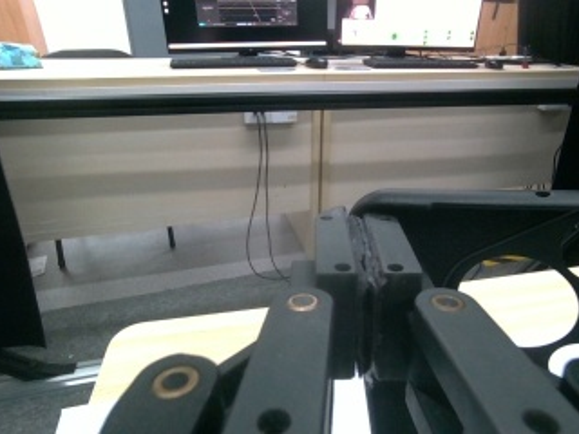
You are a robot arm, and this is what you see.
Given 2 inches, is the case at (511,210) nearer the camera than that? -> no
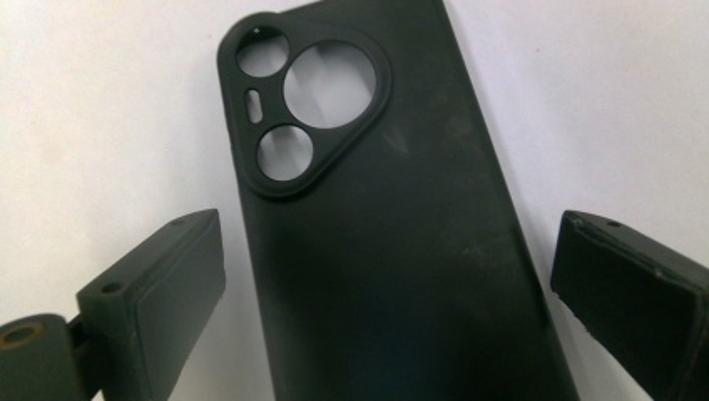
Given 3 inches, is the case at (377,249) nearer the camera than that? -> no
